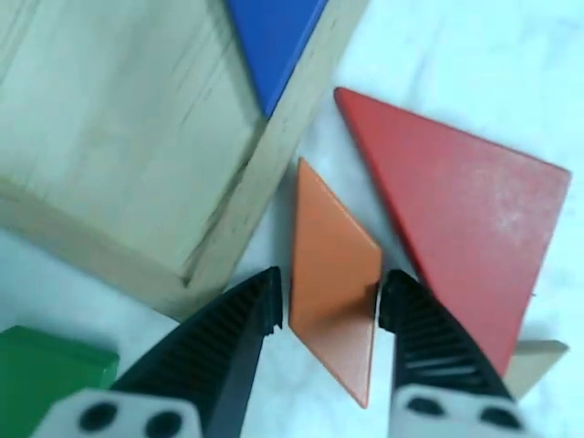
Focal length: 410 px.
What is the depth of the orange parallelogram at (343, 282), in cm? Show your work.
Real size ≈ 2.6 cm
Opposite edges: (291, 280), (380, 285)
Size in pixels = √((380 - 291)² + (285 - 280)²) = 89 px
Distance = focal length · real size / size in pixels = 410 · 2.6 / 89 = 12.0 cm
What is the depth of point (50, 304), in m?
0.128
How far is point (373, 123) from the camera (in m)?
0.115
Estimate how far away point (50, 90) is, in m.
0.118
